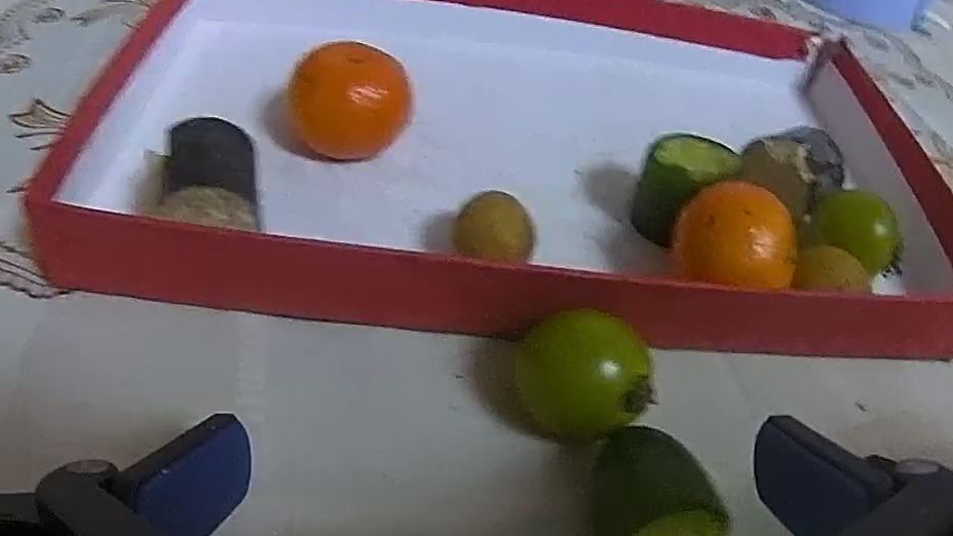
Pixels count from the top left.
In this shot, the vertical image direction of the shallow red cardboard tray near (88,249) with respect to the dark cut cylinder near (214,151) is down.
In this photo, the way the green fruit near (578,365) must go, left or right, to reach the dark cut cylinder near (214,151) is left.
If the green fruit near (578,365) were picked up and set down at the shallow red cardboard tray near (88,249), it would have traveled across the image to the left.
